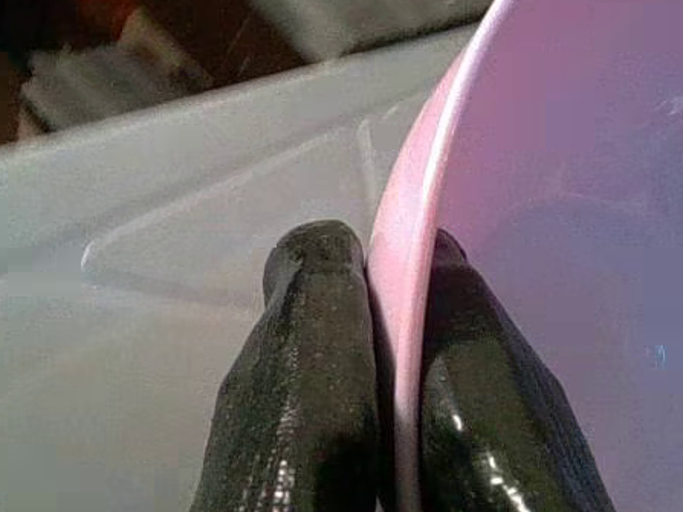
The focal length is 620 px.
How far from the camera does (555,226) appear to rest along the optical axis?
13.6 centimetres

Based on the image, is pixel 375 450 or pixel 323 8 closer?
pixel 375 450

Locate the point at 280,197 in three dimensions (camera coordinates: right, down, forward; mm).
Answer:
(-21, -20, 210)

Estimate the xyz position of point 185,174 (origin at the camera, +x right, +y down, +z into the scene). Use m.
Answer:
(-0.049, -0.025, 0.190)

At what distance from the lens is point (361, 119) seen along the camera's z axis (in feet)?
0.91

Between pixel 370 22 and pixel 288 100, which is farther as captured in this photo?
pixel 370 22

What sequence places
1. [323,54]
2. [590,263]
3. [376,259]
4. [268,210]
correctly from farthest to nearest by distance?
1. [323,54]
2. [268,210]
3. [590,263]
4. [376,259]

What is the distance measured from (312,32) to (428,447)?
27.8 cm

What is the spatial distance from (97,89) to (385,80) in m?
0.69

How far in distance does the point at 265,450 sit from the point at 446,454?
0.057 ft

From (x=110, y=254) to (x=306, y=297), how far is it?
10.3cm

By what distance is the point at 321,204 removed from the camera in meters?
0.22

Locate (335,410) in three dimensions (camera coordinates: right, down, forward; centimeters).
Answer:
(-0.1, 1.4, 6.0)

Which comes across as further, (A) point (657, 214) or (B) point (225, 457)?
(A) point (657, 214)

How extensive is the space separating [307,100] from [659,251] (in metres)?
0.16

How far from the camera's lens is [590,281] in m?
0.14

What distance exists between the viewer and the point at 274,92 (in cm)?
24.8

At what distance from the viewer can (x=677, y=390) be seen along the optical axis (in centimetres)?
15.0

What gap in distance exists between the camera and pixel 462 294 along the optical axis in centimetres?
7.0

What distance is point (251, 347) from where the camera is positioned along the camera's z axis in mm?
67

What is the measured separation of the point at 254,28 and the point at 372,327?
0.952ft

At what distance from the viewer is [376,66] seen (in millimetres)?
320

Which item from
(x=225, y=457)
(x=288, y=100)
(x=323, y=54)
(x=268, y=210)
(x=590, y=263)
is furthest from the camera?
(x=323, y=54)
